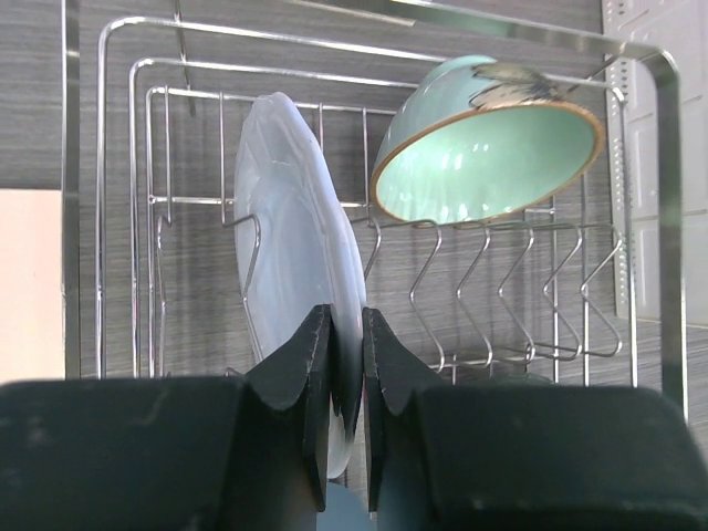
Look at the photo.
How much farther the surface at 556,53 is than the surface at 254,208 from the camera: 17.1 cm.
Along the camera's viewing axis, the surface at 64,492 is 2.9 cm out.
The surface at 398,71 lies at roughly 31.2 cm from the camera.
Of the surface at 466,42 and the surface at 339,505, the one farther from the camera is the surface at 466,42.
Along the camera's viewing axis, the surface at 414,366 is 9.0 cm out.
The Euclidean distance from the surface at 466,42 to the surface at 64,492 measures 36.7 cm.
